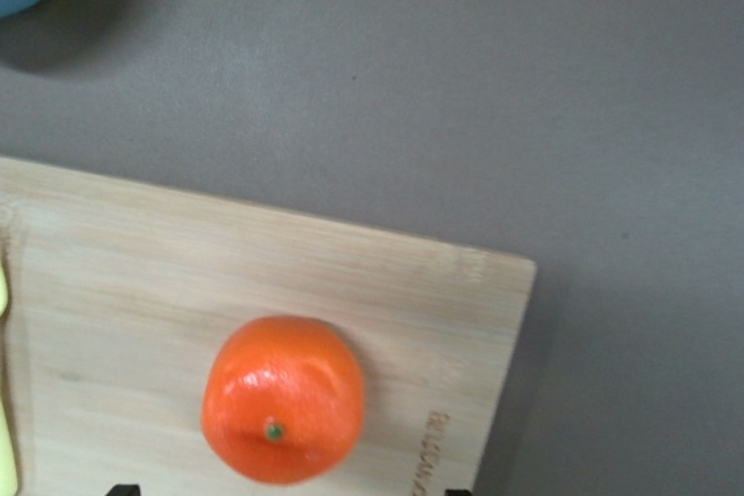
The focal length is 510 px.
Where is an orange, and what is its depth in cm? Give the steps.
Location: (284, 397)
Endpoints: (283, 316), (283, 483)
Apparent size = 483 − 316 = 167 px
True size ≈ 7.5 cm
Distance = focal length × true size ÷ apparent size = 510 × 7.5 ÷ 167 = 22.9 cm
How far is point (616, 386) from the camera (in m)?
0.267
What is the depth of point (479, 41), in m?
0.233
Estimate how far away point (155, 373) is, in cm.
27.1
